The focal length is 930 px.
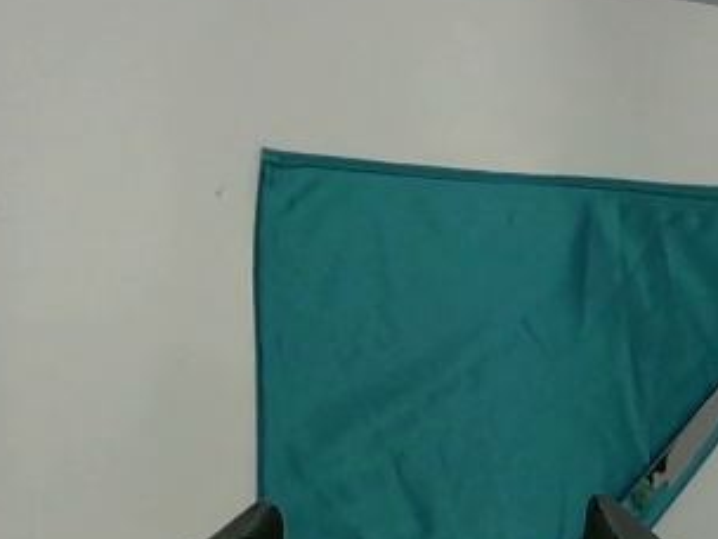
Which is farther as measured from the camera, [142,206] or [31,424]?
[142,206]

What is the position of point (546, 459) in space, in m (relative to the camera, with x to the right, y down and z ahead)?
(0.116, 0.117, 0.556)

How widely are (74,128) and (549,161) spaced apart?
0.308 meters

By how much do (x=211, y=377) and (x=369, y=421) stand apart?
0.095 meters

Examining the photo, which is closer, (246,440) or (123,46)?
(246,440)

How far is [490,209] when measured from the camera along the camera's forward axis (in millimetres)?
621

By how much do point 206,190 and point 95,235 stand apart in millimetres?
72

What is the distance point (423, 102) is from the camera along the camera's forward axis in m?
0.644

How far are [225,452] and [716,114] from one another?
44.4 cm

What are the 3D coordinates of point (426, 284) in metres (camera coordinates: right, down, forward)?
(0.043, 0.010, 0.589)

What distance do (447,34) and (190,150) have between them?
0.205 m

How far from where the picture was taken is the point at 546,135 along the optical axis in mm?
654

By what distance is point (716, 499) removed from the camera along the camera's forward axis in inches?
22.38

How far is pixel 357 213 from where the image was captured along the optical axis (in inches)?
23.59

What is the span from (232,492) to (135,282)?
0.136 meters

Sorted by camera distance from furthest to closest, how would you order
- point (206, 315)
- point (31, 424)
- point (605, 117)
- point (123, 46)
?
point (605, 117), point (123, 46), point (206, 315), point (31, 424)

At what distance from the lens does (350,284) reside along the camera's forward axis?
0.579 meters

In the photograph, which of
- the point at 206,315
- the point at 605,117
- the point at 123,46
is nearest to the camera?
the point at 206,315

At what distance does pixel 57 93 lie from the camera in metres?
0.592

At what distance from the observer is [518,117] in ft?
2.152

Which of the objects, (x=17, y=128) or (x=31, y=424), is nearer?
(x=31, y=424)

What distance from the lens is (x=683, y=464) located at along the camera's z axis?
22.43 inches

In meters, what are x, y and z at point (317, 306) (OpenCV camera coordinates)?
(-0.024, 0.023, 0.569)
